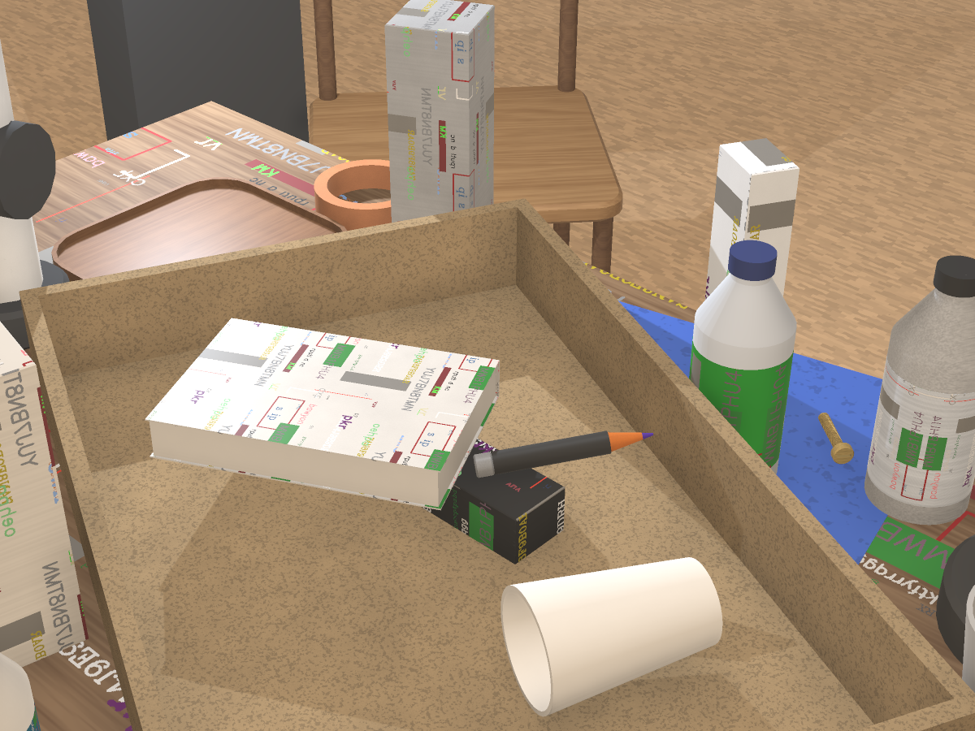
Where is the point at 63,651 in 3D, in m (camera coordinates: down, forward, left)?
(0.171, 0.910, 0.252)

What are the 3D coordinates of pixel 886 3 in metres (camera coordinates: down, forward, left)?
(-0.964, 4.068, -1.064)

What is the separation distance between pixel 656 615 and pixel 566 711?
0.078 metres

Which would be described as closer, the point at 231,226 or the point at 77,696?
the point at 77,696

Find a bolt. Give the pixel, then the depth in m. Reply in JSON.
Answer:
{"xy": [839, 447], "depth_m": 1.057}

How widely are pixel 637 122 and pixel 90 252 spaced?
227.9 centimetres

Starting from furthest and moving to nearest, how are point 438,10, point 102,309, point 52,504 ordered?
point 438,10 → point 102,309 → point 52,504

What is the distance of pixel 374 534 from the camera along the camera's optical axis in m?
0.995

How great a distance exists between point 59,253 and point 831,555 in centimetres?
73.8

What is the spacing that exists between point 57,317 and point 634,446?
432mm

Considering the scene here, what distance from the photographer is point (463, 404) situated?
1.000m

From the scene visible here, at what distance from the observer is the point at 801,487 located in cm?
104.3

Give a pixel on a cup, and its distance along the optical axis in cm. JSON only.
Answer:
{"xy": [605, 628], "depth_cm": 83.4}

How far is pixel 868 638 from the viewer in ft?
2.775

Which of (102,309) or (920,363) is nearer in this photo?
(920,363)

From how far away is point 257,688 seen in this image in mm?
881

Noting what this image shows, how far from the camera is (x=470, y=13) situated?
1207 millimetres

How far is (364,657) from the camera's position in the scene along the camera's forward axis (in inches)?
35.50

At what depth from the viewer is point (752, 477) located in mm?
936
